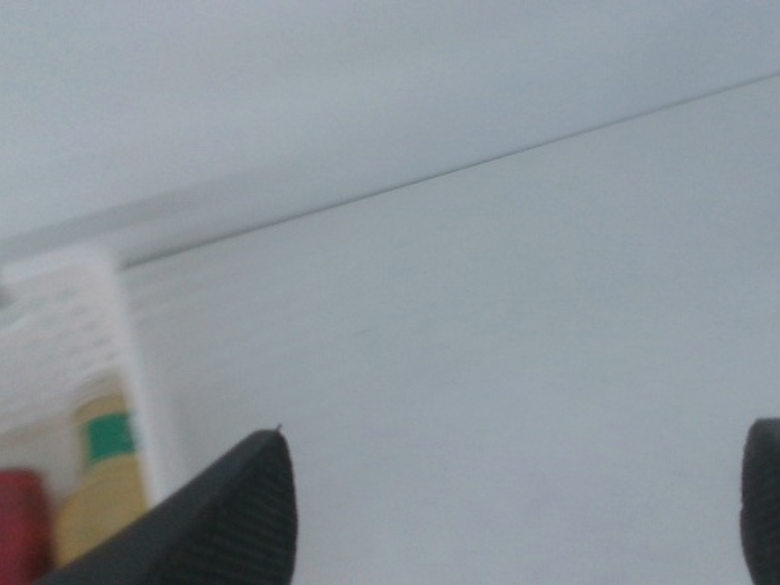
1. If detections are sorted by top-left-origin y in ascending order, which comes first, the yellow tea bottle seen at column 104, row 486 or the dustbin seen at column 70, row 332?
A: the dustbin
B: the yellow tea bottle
A: the dustbin
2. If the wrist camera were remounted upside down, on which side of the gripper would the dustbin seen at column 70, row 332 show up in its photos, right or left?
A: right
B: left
A: right
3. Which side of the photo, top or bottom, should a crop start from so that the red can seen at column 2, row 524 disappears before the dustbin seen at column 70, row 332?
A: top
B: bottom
B: bottom
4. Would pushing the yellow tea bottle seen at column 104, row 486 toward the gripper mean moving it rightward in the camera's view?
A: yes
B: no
A: yes
